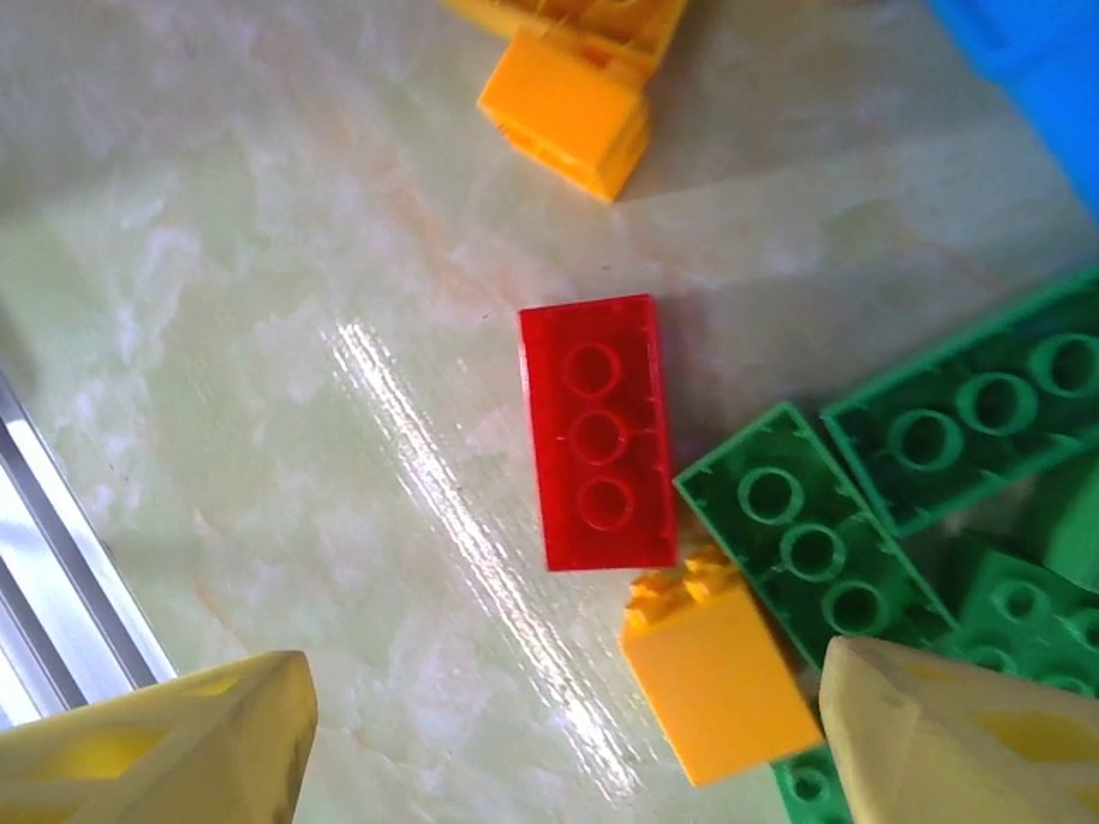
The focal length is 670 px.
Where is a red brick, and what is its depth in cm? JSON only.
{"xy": [595, 431], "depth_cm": 16.0}
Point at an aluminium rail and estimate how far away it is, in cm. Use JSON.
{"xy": [52, 584], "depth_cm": 22.3}
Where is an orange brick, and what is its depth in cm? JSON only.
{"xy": [722, 689], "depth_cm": 14.7}
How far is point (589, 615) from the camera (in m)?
0.186
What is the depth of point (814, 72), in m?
0.160
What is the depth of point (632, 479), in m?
0.159
